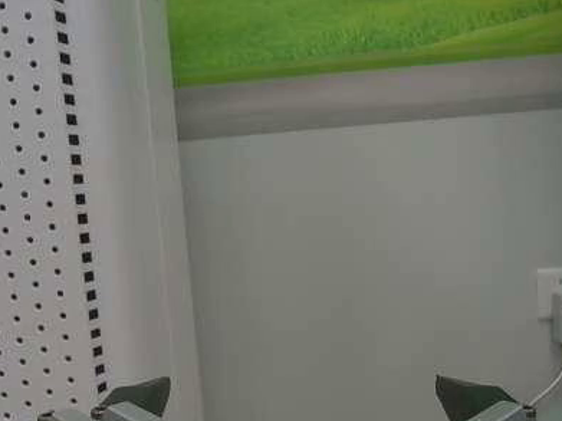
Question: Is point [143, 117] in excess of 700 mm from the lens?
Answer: no

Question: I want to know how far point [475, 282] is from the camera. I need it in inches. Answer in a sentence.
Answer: The camera sees point [475, 282] at a depth of 36.9 in.

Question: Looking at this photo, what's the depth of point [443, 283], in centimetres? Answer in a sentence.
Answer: The camera is separated from point [443, 283] by 93.9 cm.

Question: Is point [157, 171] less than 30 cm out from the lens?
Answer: no

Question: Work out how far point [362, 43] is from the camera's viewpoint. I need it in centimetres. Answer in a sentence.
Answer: The depth of point [362, 43] is 92.4 cm.

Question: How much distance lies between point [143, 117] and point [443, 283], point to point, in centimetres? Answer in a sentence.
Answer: The direct distance between point [143, 117] and point [443, 283] works out to 61.7 cm.

